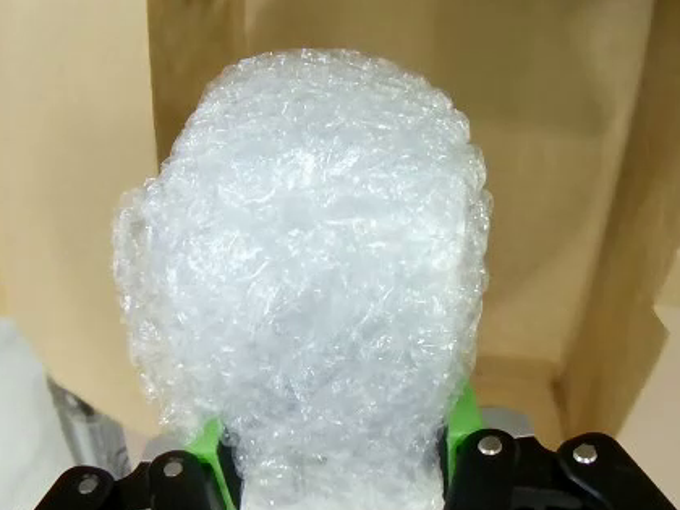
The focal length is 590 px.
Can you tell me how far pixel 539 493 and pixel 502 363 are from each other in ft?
0.736

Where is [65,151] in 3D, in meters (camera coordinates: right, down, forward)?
(-0.108, -0.039, 0.211)

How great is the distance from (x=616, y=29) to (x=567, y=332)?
16.0cm

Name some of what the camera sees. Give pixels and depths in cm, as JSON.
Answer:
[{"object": "rounder wrapped clock", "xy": [303, 323], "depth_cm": 11.4}, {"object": "box", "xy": [570, 143], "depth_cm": 24.8}]

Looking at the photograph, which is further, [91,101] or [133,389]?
[133,389]

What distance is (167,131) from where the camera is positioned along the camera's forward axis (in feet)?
0.638

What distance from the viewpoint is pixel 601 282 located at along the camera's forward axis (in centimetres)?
27.0

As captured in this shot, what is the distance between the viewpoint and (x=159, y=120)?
18.8 centimetres

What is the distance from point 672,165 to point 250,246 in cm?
17.0

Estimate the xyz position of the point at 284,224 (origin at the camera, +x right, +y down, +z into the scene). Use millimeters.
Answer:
(-10, -6, 110)

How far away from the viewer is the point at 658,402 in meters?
0.315

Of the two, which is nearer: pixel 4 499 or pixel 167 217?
pixel 167 217

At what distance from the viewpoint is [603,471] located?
9.6 cm

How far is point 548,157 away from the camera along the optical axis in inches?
9.99

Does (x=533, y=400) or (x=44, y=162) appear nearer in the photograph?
(x=44, y=162)

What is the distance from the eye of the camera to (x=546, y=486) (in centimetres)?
10.0

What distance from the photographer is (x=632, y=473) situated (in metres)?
0.094

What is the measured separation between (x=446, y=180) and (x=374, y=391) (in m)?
0.045
